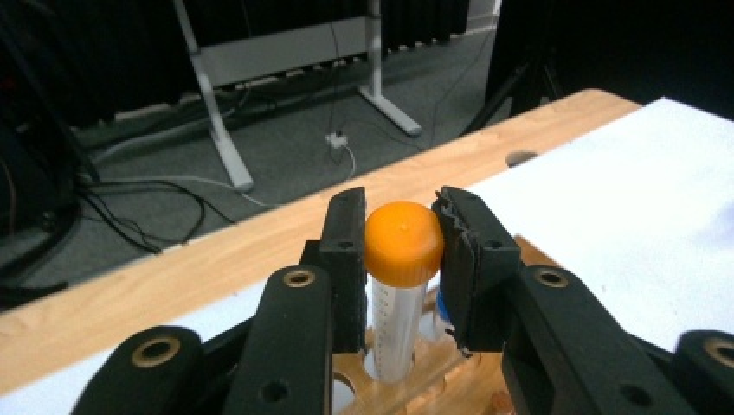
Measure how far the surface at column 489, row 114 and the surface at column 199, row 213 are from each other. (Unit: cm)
They're about 114.1 cm apart.

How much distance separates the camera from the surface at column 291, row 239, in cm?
Approximately 36.0 cm.

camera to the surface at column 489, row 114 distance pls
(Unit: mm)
Roughly 1475 mm from the viewpoint.

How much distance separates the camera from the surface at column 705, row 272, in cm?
Looks like 29.6 cm.

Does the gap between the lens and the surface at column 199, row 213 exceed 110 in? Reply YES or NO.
NO

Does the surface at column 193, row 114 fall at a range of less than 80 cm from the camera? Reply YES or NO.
NO

